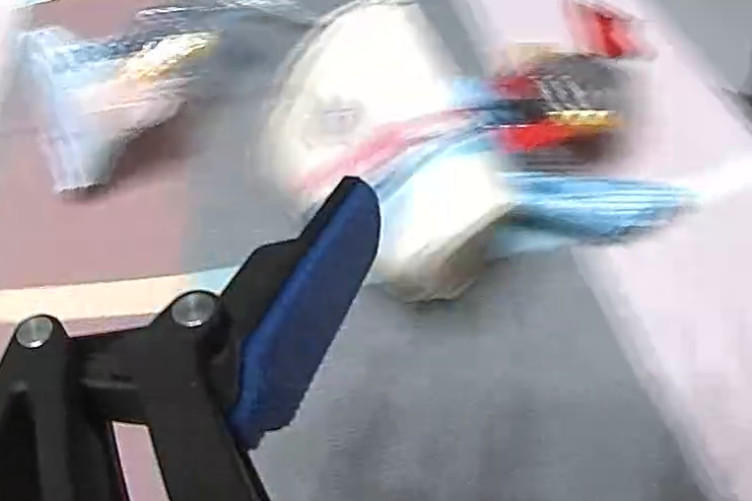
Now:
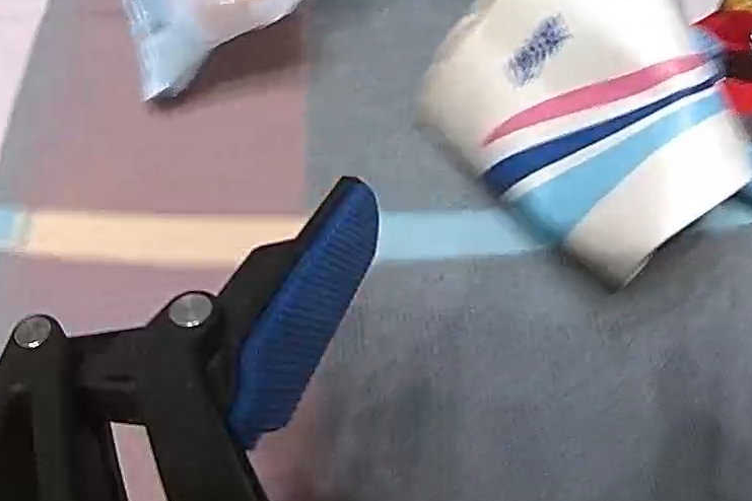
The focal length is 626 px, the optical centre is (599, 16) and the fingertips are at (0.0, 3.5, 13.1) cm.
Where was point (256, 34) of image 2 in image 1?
[146, 134]
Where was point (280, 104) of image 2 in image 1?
[167, 187]
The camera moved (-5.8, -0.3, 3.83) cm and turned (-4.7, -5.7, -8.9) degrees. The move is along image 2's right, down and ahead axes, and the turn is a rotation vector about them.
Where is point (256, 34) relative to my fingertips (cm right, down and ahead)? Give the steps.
Match in image 1: (146, 134)
Lens distortion: too large to triangulate
Estimated depth ≈ 20.4 cm
Right of the camera ≈ -12.5 cm
Down from the camera ≈ 0.7 cm
Offset = (right, down, depth) - fingertips = (-12.5, 0.7, 20.4) - (0.0, 3.5, 13.1) = (-12.5, -2.8, 7.3) cm
Between the fingers? no
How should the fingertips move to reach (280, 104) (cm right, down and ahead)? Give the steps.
Match in image 1: (167, 187)
Lens distortion: too large to triangulate
Estimated depth ≈ 18.8 cm
Right of the camera ≈ -10.6 cm
Down from the camera ≈ 2.9 cm
Offset = (right, down, depth) - fingertips = (-10.6, 2.9, 18.8) - (0.0, 3.5, 13.1) = (-10.6, -0.6, 5.7) cm
Between the fingers? no
